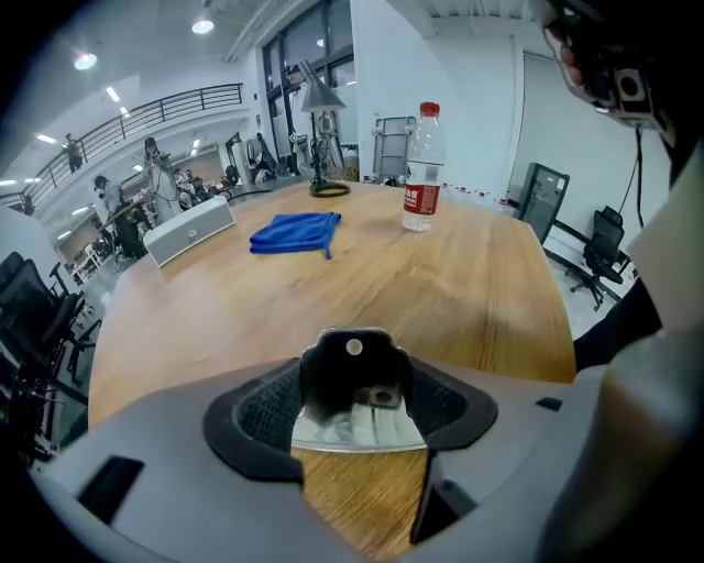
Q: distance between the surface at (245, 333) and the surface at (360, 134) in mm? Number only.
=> 3264
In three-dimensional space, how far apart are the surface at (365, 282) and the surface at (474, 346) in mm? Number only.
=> 139
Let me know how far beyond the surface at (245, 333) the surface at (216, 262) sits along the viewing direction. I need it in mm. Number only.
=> 114
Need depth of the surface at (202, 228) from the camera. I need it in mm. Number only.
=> 343
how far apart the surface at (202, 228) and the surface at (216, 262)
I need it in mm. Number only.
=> 181
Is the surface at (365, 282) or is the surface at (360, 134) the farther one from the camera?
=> surface at (360, 134)
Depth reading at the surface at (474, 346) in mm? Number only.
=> 130
